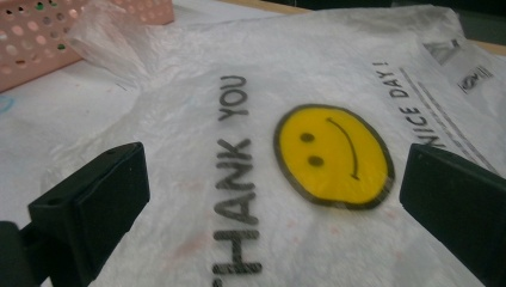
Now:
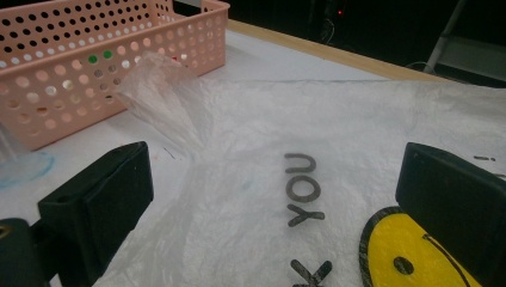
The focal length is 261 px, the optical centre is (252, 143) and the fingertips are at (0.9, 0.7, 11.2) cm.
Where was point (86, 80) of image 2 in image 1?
[35, 27]
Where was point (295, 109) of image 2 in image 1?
[230, 43]
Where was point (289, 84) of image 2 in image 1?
[225, 24]
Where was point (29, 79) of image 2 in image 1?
out of view
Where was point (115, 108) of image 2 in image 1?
[69, 57]
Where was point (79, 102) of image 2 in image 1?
[31, 48]
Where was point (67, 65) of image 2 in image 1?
[14, 10]
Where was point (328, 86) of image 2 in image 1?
[259, 22]
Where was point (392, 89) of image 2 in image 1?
[310, 18]
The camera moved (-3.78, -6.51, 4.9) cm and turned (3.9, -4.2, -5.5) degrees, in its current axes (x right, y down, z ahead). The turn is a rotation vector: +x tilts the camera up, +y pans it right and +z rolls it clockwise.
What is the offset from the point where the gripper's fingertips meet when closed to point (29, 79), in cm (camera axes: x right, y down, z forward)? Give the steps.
Same point in image 1: out of view, so can't triangulate
Depth ≈ 22.3 cm
Right of the camera ≈ -19.3 cm
Down from the camera ≈ -5.5 cm
Offset = (right, down, depth) - fingertips = (-19.3, -5.5, 22.3) - (0.9, 0.7, 11.2) = (-20.2, -6.2, 11.1) cm
Between the fingers? no
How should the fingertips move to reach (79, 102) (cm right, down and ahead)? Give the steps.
Same point in image 1: (31, 48)
Lens distortion: small
Without the rotation = (31, 48) rotated by (-3.9, 4.2, 5.5) degrees = (75, 54)
Disparity in y = 54 - 102 = -48 px
Pixels from centre = 54 - 143 = -89 px
Depth = (focal length × move down - pixels from centre × move ahead) / disparity = (261 × (-6.51) - (-89) × 4.9) / (-48) = (-1699.11 - (-436.1)) / (-48) = -1263.01 / (-48) = 26.3 cm
Right of the camera ≈ -17.7 cm
Down from the camera ≈ -4.2 cm
Offset = (right, down, depth) - fingertips = (-17.7, -4.2, 26.3) - (0.9, 0.7, 11.2) = (-18.6, -4.9, 15.1) cm
Between the fingers? no
